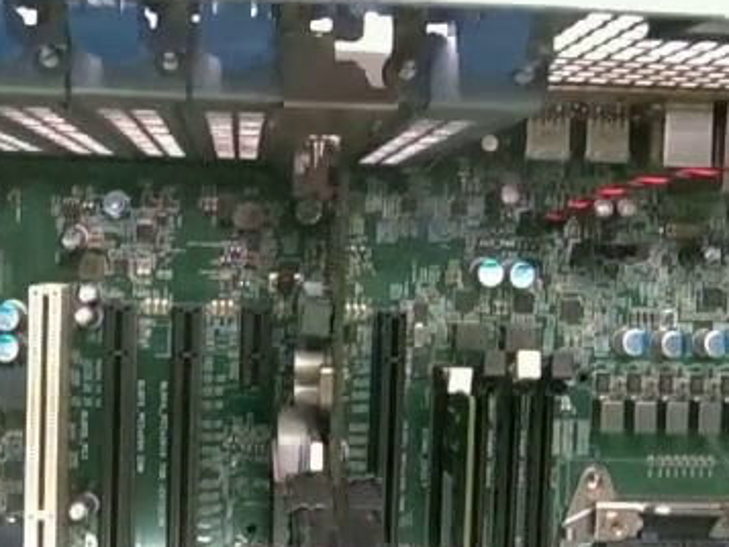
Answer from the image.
[request] Range to the spot at pixel <293, 286>? (Unit: millimeters) Number only.
[reply] 245
[request] Report the point-to-point distance between the silver CPU socket at <674, 525> and the green motherboard at <550, 270>. (Unit: millimeters) Number only.
[reply] 90
[request] Which one is less deep in the scene, the spot at pixel <393, 35> or the silver CPU socket at <674, 525>?
[reply] spot at pixel <393, 35>
[request] Check whether the distance from the camera to the green motherboard at <550, 270> exceeds 200 mm. Return a boolean.
[reply] true
[request] depth of the spot at pixel <62, 501>
(Unit: millimeters) Number only.
[reply] 230
